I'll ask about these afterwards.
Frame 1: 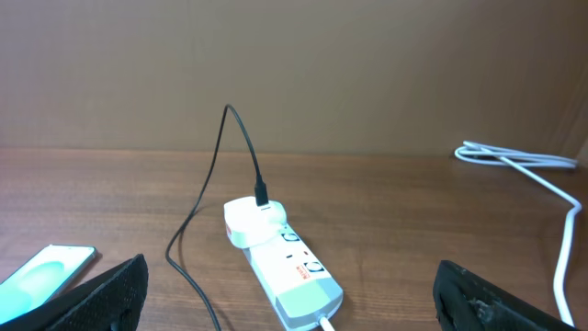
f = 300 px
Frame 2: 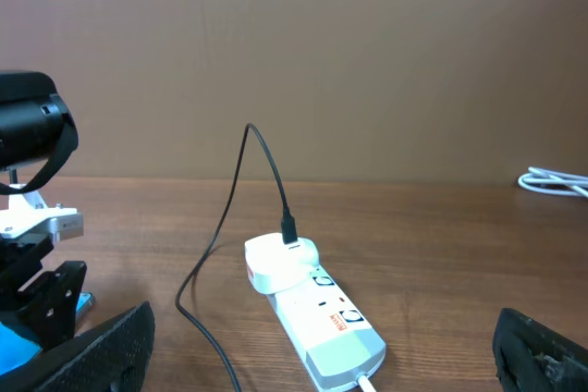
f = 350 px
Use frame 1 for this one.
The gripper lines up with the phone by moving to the left.
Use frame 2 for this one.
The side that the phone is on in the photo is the left.
